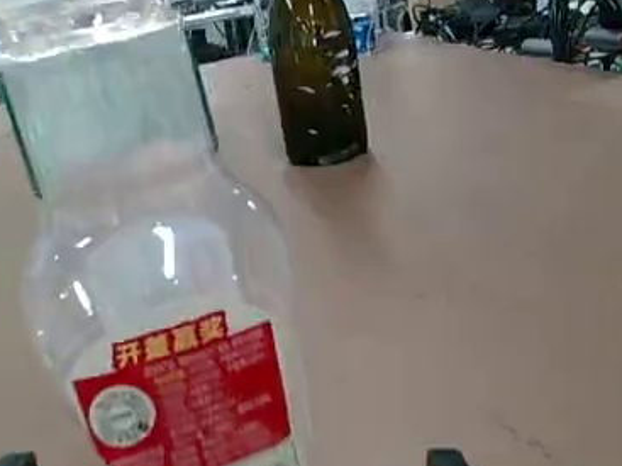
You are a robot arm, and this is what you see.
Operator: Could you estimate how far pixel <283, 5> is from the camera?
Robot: 622 mm
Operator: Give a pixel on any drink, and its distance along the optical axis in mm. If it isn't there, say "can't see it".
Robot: <175, 375>, 126 mm
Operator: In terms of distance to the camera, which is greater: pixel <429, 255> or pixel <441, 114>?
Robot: pixel <441, 114>
